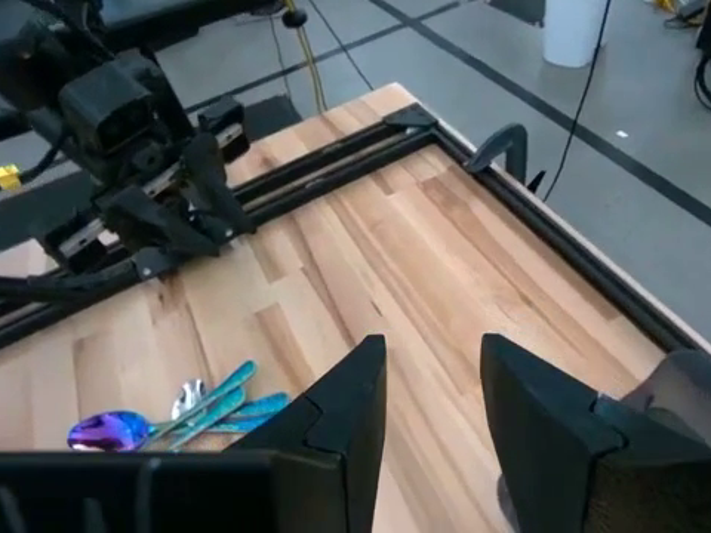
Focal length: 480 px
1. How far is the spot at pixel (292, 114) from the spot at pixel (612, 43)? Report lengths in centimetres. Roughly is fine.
159 centimetres
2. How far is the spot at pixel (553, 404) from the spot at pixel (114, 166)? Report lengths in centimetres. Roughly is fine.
37 centimetres
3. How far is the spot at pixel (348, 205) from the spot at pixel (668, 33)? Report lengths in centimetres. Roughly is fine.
243 centimetres
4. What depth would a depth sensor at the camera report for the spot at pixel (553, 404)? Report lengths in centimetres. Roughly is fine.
7 centimetres
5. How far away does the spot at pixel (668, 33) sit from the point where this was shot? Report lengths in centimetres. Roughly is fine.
221 centimetres
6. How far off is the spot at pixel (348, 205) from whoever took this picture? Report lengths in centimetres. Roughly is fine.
64 centimetres
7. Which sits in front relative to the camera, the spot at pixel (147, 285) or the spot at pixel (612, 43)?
The spot at pixel (147, 285)
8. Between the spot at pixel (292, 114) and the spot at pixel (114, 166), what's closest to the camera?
The spot at pixel (114, 166)
